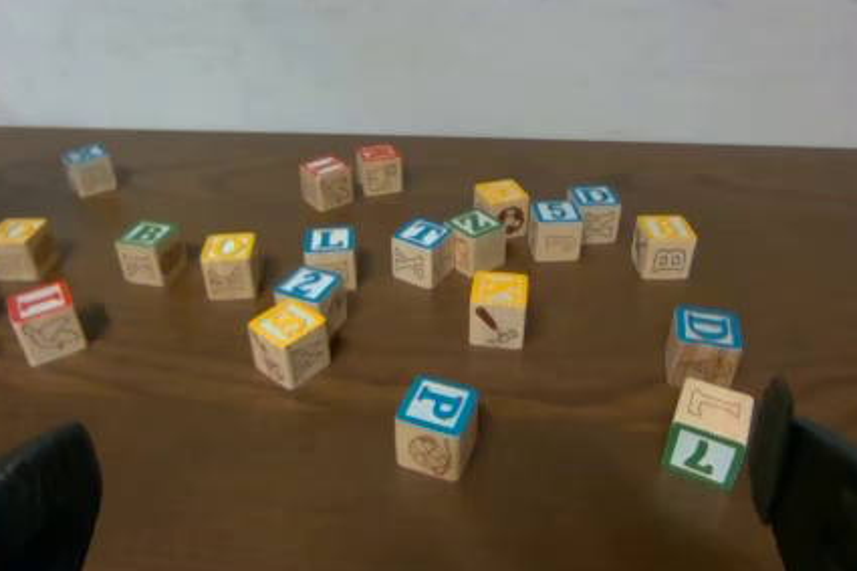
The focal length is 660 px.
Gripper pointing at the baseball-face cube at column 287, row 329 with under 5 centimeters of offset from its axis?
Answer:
Nope.
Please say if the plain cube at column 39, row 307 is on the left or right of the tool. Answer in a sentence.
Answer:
Measured against the claw, the plain cube at column 39, row 307 lies left.
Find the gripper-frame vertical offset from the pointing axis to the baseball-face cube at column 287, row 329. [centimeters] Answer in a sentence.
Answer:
The TCP, moving up or down in the gripper's frame to center on the baseball-face cube at column 287, row 329, needs to go 10.6 centimeters down.
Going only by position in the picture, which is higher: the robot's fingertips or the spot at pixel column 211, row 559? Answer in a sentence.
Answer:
In the picture, the robot's fingertips appear higher than the spot at pixel column 211, row 559.
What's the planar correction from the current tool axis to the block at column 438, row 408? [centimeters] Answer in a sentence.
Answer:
The sideways and vertical offset from the gripper's axis to the block at column 438, row 408 is 0.7 centimeters right and 11.2 centimeters down.
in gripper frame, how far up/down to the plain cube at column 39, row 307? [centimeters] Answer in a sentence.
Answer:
The gripper's vertical error to the plain cube at column 39, row 307, expressed in its own frame, is 10.5 centimeters down.
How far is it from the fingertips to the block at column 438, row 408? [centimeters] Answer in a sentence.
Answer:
Measured at the fingertips, my distance to the block at column 438, row 408 is 19.4 centimeters.
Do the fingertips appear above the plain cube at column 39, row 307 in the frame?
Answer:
Nope.
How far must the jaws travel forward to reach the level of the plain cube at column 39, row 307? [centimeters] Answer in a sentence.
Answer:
The remaining forward travel before the fingers are even with the plain cube at column 39, row 307 is 23.1 centimeters.
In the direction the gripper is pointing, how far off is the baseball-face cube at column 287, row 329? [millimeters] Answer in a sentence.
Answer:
In the pointing direction, the distance still to close between the jaws and the baseball-face cube at column 287, row 329 is 211 millimeters.
